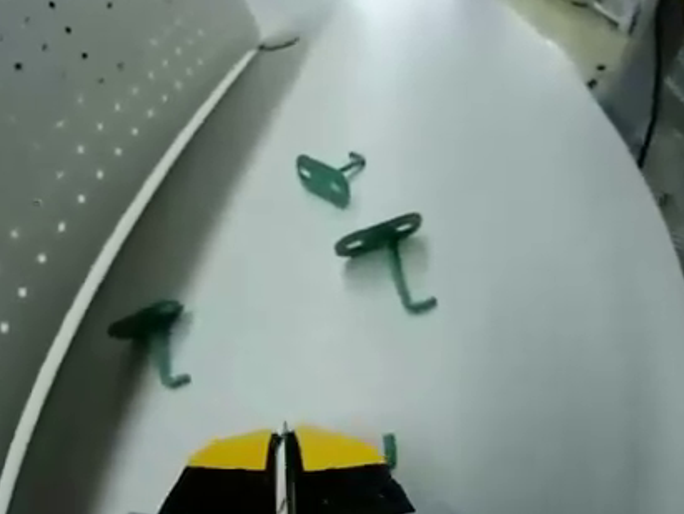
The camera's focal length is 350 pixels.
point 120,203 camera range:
227 mm
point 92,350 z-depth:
172 mm
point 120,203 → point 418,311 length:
221 mm
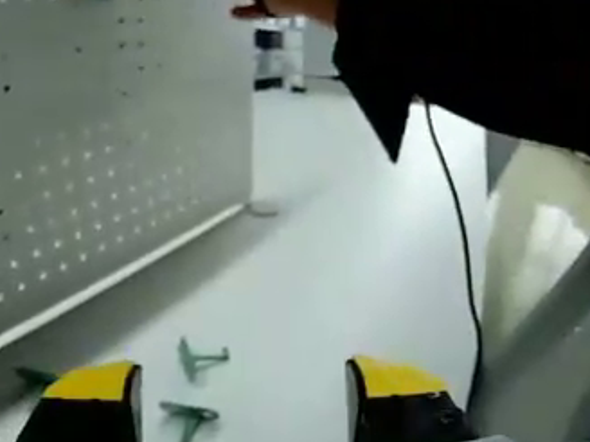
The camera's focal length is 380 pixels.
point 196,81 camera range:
436 mm
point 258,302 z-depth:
389 mm
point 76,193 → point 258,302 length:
213 mm
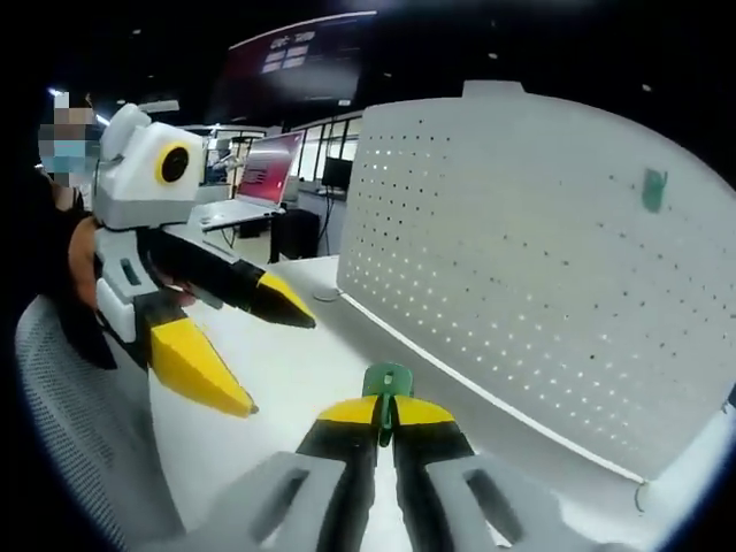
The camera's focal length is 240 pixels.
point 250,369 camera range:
261 mm
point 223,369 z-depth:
76 mm
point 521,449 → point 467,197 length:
314 mm
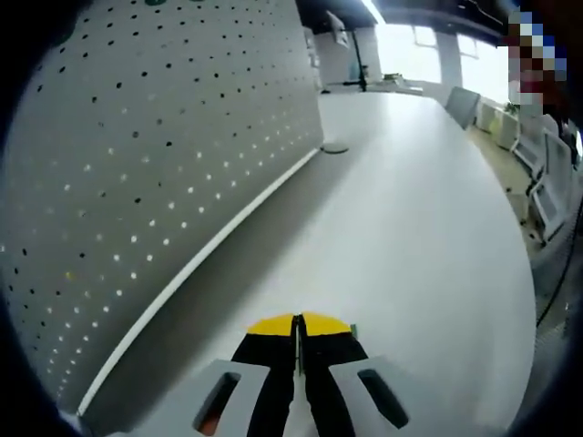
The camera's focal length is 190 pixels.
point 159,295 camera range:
160 mm
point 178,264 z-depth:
177 mm
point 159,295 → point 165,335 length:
46 mm
